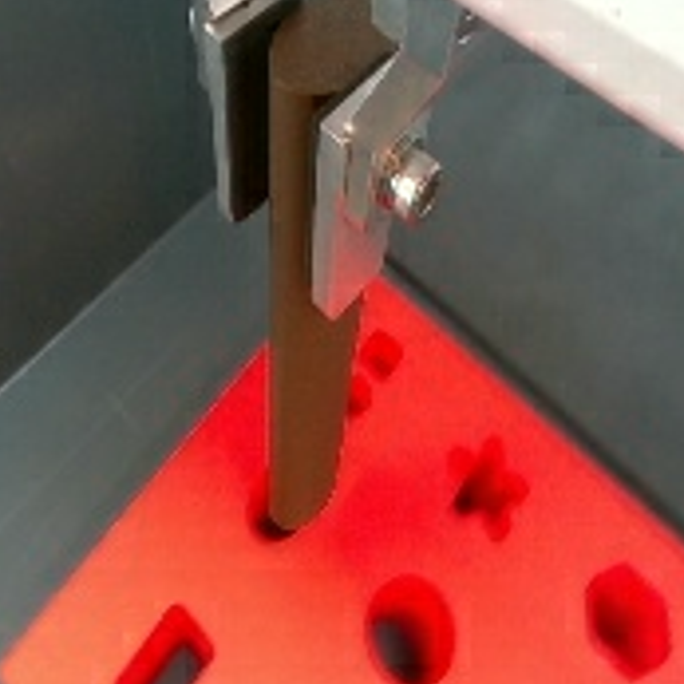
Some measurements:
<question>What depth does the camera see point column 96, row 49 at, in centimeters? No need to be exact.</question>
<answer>32 centimeters</answer>
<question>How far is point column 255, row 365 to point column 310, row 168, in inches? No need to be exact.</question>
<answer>7 inches</answer>
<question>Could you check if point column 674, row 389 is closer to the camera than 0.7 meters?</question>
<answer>yes</answer>
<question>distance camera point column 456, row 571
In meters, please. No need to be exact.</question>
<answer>0.28 meters</answer>
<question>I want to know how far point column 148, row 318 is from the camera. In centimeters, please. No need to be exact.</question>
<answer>37 centimeters</answer>
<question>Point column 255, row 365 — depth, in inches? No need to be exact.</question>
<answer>12 inches</answer>
